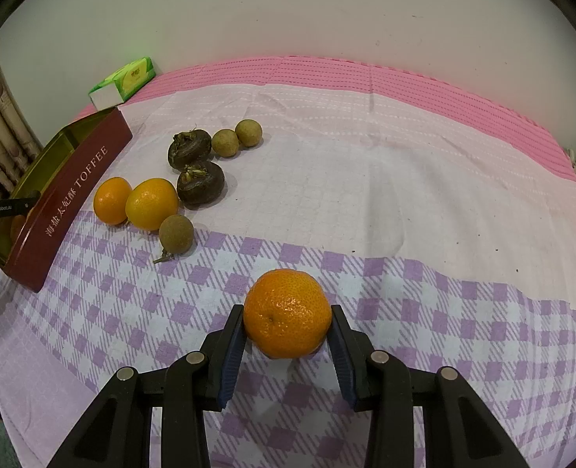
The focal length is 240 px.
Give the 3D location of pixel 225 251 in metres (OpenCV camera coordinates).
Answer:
(-0.040, 0.011, 0.150)

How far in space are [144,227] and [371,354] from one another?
0.16 m

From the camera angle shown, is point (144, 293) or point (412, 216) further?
point (412, 216)

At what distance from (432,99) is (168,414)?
0.42 m

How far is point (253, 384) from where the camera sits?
106 millimetres

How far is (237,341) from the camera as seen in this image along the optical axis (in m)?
0.09

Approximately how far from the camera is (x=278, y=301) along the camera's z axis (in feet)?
0.32

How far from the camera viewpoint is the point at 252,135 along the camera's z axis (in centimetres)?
19.6

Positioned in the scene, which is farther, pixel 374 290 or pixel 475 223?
pixel 475 223

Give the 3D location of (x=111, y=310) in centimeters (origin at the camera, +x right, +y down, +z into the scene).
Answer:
(-12.3, 5.1, 12.9)

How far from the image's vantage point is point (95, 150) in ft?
0.64

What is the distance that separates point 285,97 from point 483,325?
0.30 meters

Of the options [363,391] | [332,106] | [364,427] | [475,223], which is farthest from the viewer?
[332,106]

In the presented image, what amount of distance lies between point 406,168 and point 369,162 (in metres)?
0.03

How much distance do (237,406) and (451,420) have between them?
0.10 m

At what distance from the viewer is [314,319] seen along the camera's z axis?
9.6 cm

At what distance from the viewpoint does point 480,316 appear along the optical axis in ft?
0.37

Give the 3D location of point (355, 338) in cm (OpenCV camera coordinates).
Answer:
(2.7, 4.1, 8.7)

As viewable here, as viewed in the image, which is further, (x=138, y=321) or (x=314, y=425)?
(x=138, y=321)

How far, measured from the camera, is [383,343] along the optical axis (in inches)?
4.25

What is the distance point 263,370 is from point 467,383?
9.6cm

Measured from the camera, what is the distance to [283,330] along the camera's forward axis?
93mm

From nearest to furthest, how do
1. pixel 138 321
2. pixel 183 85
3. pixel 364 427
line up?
pixel 364 427 → pixel 138 321 → pixel 183 85
